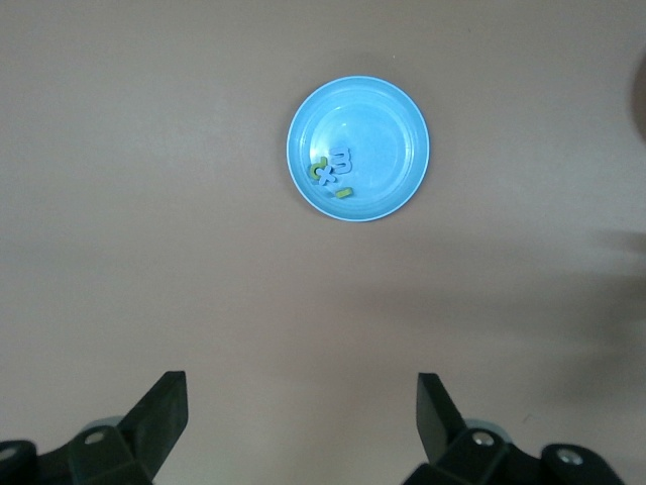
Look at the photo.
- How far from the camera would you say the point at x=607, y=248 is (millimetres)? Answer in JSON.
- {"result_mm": 590}
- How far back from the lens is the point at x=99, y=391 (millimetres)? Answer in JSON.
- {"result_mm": 643}
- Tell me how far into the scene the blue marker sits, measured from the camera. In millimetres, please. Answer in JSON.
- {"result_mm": null}
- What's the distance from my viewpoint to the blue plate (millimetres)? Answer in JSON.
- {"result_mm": 557}
